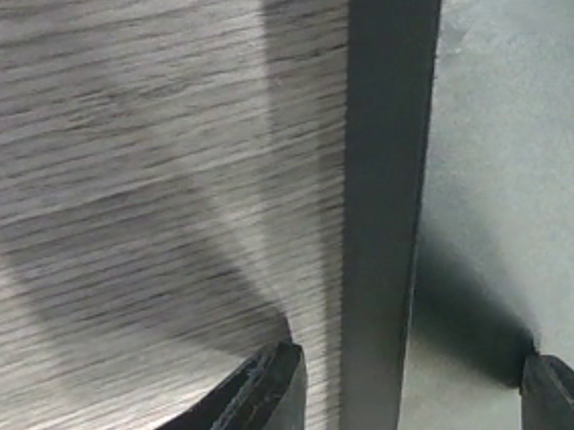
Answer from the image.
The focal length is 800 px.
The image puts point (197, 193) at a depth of 12.6 centimetres.
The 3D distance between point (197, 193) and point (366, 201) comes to 2.6 centimetres.
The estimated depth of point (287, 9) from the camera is 11.2 centimetres.
